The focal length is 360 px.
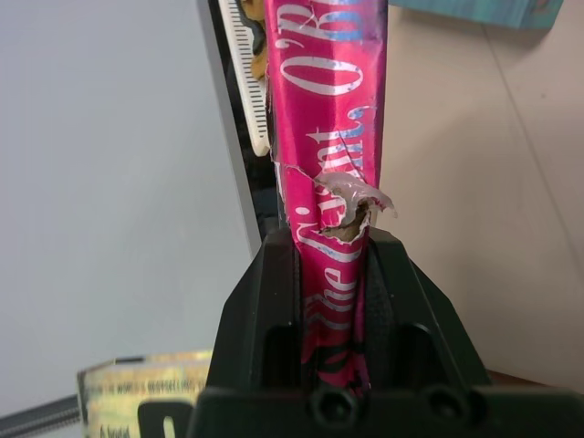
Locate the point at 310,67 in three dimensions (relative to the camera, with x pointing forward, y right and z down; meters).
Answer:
(0.068, 0.003, -0.029)

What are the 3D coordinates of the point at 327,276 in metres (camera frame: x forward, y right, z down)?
(0.076, 0.007, 0.012)

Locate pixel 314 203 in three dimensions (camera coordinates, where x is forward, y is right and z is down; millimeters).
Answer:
(72, 4, -4)

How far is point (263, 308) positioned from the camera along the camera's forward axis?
64mm

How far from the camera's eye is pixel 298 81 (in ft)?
0.225

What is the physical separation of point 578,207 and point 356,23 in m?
0.271

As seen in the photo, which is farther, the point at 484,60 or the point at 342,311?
the point at 484,60

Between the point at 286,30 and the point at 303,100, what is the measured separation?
13mm

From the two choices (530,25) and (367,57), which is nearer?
(367,57)

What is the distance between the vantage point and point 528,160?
0.922ft

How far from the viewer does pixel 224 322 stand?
0.214 ft

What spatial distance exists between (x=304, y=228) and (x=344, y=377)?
0.039 meters

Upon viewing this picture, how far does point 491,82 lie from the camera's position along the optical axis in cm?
29.8

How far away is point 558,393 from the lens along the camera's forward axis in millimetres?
54

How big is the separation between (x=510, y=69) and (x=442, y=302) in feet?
0.951

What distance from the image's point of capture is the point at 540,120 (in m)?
0.266

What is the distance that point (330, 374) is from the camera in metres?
0.085

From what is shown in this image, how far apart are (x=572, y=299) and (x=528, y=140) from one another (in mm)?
127

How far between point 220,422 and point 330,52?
66 millimetres

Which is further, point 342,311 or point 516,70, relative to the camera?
point 516,70

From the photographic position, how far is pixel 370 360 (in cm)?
7.6
